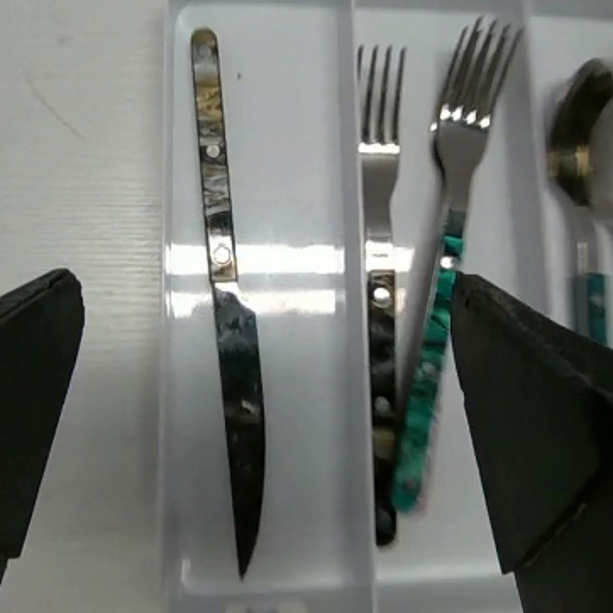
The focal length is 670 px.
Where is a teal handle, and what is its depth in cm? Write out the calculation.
Position in the image: (422, 405)
Edges: (403, 512), (455, 218)
Size in pixels = sqrt((455 - 403)^2 + (512 - 218)^2) = 299 px
Physical size: about 12.6 cm
Distance from the camera = focal length * physical size / size in pixels = 670 * 12.6 / 299 = 28.2 cm
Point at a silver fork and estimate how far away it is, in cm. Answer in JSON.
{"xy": [486, 46], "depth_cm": 30.6}
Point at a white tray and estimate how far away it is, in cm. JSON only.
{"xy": [290, 44], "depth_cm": 31.3}
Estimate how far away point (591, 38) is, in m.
0.332
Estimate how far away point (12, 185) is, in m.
0.290
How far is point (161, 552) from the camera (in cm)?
27.1
